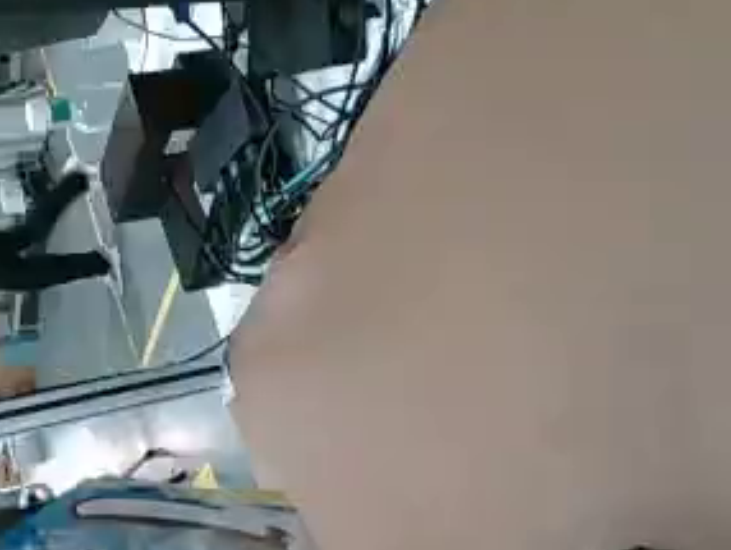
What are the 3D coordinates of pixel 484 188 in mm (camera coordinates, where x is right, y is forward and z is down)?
(85, 779, -62)

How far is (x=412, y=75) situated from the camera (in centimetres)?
84.4

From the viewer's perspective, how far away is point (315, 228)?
3.404 feet

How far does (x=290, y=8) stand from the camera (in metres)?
0.979

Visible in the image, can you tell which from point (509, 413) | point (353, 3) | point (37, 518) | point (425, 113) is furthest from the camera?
point (353, 3)

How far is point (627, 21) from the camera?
63.7 cm

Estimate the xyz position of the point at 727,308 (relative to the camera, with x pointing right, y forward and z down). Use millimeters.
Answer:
(199, 594, 21)

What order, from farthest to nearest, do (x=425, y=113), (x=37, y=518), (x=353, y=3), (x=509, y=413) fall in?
(x=353, y=3) > (x=425, y=113) > (x=509, y=413) > (x=37, y=518)

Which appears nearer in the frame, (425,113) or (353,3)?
(425,113)

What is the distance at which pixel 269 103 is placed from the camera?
1.056 meters

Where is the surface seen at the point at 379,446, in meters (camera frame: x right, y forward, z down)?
(0.013, 0.980, 0.170)

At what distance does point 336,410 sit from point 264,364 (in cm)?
18.9

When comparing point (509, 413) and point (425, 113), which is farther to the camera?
point (425, 113)

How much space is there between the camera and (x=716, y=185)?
1.941ft

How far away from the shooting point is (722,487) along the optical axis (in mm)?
611

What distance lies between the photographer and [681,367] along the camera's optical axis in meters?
0.628

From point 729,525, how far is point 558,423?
0.505 ft

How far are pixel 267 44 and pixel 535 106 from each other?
39.5 centimetres

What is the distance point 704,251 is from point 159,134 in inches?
28.60

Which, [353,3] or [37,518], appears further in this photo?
[353,3]

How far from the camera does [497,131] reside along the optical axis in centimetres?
75.9

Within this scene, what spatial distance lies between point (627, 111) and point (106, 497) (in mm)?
549

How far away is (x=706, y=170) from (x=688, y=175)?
0.042 ft
